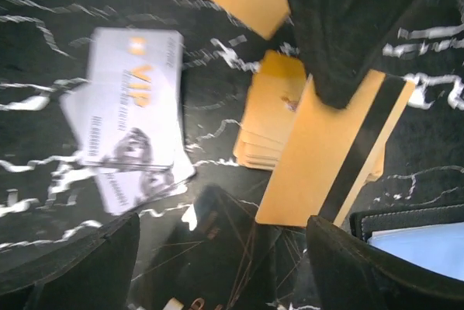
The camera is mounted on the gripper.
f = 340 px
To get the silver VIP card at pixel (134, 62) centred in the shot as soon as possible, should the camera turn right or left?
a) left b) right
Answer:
a
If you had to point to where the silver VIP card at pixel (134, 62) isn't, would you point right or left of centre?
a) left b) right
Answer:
b
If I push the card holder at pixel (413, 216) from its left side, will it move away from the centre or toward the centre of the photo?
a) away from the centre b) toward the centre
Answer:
a
